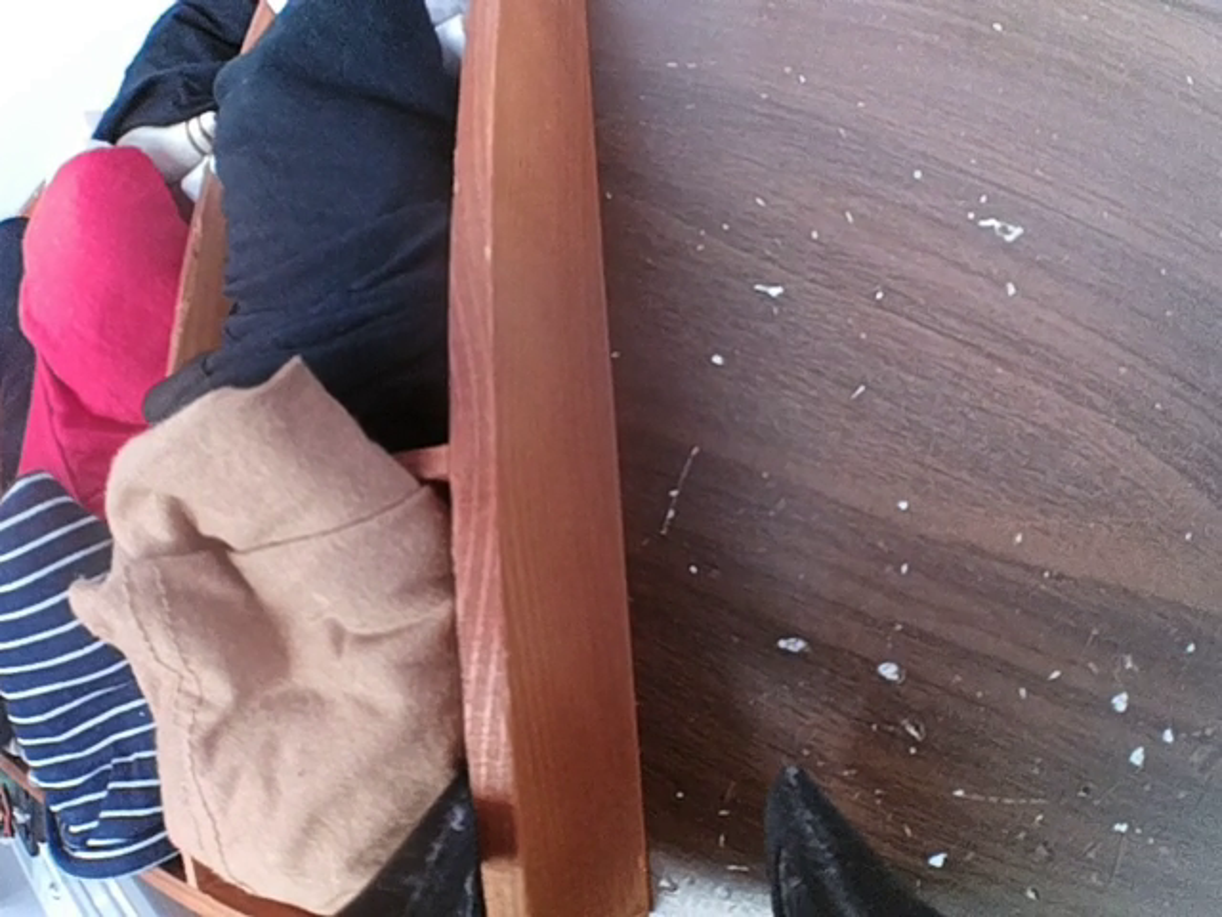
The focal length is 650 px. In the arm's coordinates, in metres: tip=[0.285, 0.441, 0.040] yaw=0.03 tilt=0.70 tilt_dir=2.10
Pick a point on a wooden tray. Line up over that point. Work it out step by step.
Wooden tray: pixel (547, 478)
Spot straight below the gripper: (682, 759)
Gap right in the picture: about -0.008 m
Gap up in the picture: about 0.052 m
Picture right, in the arm's axes = (cos(yaw), sin(yaw)) = (cos(0.03), sin(0.03)) = (1.000, 0.030)
Picture up, in the arm's axes = (-sin(yaw), cos(yaw)) = (-0.030, 1.000)
Move = gap right * picture right + gap up * picture up = -0.008 * (1.000, 0.030) + 0.052 * (-0.030, 1.000) = (-0.010, 0.052) m
New position = tip + move = (0.285, 0.441) + (-0.010, 0.052) = (0.275, 0.493) m
Distance to move = sqrt((-0.010)^2 + 0.052^2) = 0.053 m
Lined up to begin with (within 0.02 m)? 0.053 >= 0.02, so no
